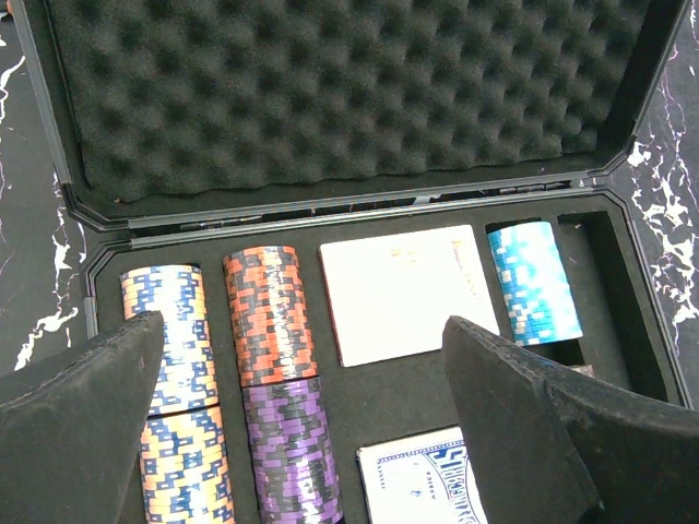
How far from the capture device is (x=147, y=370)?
0.13 m

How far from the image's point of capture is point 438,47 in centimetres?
25.3

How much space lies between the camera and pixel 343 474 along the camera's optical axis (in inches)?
9.06

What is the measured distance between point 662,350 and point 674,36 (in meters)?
0.18

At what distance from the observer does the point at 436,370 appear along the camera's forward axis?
0.838 ft

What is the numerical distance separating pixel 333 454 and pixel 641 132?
0.37 meters

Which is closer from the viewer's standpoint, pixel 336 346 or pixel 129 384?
pixel 129 384

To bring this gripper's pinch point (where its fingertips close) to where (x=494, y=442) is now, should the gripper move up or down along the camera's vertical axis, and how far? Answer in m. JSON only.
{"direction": "down", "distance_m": 0.022}

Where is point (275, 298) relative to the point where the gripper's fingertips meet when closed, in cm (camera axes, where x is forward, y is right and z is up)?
(8.0, -2.1, 0.1)

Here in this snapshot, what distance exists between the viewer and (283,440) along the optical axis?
8.40 inches

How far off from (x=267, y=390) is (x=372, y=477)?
0.07m

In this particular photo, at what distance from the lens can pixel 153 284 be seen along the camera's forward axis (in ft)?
0.70

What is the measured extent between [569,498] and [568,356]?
0.23 meters

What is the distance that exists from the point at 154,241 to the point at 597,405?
21.0 centimetres

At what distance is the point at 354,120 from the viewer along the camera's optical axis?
258 mm

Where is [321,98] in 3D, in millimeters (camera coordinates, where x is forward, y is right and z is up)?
(246, -15, 85)

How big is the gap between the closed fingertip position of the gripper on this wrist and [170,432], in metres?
0.10

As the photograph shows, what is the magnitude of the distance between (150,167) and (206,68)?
5.7cm

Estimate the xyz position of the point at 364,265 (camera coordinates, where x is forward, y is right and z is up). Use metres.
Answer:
(0.255, 0.007, -0.002)

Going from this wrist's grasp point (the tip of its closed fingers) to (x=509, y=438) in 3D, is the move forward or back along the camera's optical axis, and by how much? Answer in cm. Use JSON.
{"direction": "back", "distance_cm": 4.5}

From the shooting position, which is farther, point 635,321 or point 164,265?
point 635,321

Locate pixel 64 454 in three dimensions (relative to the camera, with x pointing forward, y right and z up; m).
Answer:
(0.084, -0.054, -0.037)

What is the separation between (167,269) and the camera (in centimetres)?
21.8

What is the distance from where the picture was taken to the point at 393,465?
0.23 meters

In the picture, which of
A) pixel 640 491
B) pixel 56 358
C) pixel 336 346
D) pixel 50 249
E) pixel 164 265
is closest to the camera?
pixel 640 491

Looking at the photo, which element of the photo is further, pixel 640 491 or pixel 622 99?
pixel 622 99

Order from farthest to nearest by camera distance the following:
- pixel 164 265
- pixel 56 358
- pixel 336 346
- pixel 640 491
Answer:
pixel 336 346
pixel 164 265
pixel 56 358
pixel 640 491
